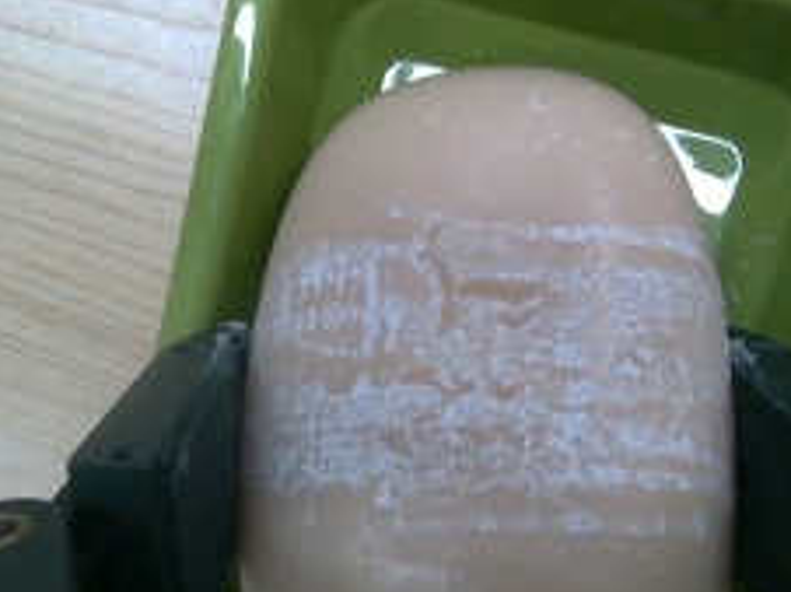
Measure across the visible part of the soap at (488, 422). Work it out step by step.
Real size ≈ 4.9 cm
Edge pixels: (246, 422), (729, 422)
Size in pixels = 729 - 246 = 483 px
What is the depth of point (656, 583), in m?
0.070
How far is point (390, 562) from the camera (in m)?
0.070
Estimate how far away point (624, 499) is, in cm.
7.0
